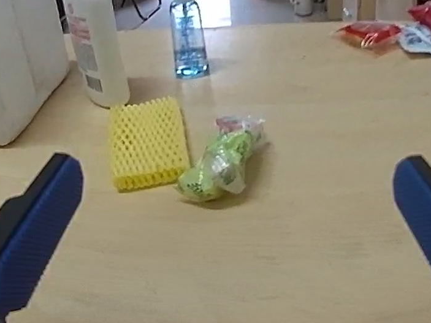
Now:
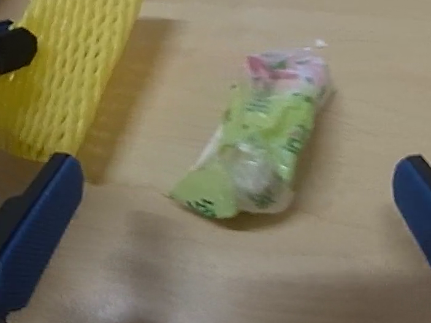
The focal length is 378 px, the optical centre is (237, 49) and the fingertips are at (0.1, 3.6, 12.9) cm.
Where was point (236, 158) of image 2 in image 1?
[211, 157]
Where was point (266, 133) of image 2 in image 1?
[226, 146]
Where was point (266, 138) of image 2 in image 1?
[226, 148]
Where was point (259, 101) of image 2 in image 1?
[222, 136]
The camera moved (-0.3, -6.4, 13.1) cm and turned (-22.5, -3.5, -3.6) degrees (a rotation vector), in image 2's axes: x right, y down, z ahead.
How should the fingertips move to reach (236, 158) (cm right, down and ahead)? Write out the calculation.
Match in image 1: (211, 157)
Lens distortion: small
Without the rotation = (211, 157) rotated by (22.5, 3.5, 3.6) degrees = (233, 4)
Parallax in y = 4 - 158 = -154 px
Pixels from centre = 4 - 49 = -45 px
Depth = (focal length * move down - pixels from centre * move ahead) / parallax = (378 * (-6.4) - (-45) * 13.1) / (-154) = (-2419.2 - (-589.5)) / (-154) = -1829.7 / (-154) = 11.9 cm
Right of the camera = (x - centre x) * depth / focal length = (236 - 237) * 11.9 / 378 = 0.0 cm
Down from the camera = (y - centre y) * depth / focal length = (158 - 49) * 11.9 / 378 = 3.4 cm
From the fingertips = (right, down, depth) - fingertips = (0.0, 3.4, 11.9) - (0.1, 3.6, 12.9) = (-0.1, -0.2, -1.0) cm
Would closing now pinch that exact spot? yes
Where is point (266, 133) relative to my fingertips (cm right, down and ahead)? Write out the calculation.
Match in image 1: (226, 146)
Lens distortion: small
Without the rotation = (226, 146) rotated by (22.5, 3.5, 3.6) degrees = (248, -5)
Parallax in y = -5 - 133 = -138 px
Pixels from centre = -5 - 49 = -54 px
Depth = (focal length * move down - pixels from centre * move ahead) / parallax = (378 * (-6.4) - (-54) * 13.1) / (-138) = (-2419.2 - (-707.4)) / (-138) = -1711.8 / (-138) = 12.4 cm
Right of the camera = (x - centre x) * depth / focal length = (266 - 237) * 12.4 / 378 = 1.0 cm
Down from the camera = (y - centre y) * depth / focal length = (133 - 49) * 12.4 / 378 = 2.8 cm
From the fingertips = (right, down, depth) - fingertips = (1.0, 2.8, 12.4) - (0.1, 3.6, 12.9) = (0.9, -0.8, -0.5) cm
Would closing now pinch that exact spot? yes
